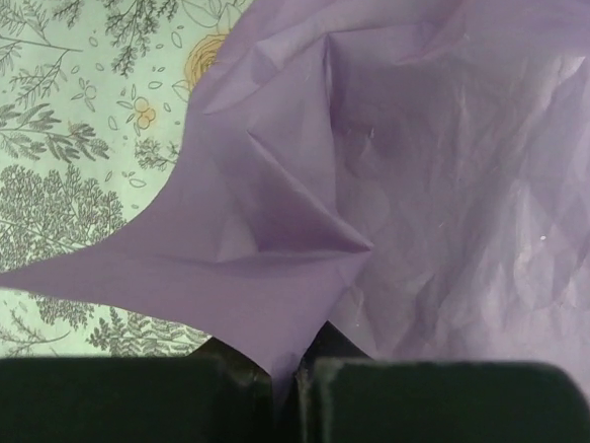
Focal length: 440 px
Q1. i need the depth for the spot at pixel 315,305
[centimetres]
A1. 10.8

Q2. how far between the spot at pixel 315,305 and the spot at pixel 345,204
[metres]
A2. 0.095

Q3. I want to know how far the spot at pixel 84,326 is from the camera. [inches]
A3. 11.1

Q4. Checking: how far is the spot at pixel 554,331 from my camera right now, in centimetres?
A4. 18.5

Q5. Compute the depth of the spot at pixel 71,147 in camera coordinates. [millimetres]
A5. 270

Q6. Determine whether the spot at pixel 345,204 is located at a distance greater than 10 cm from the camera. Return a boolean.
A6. true

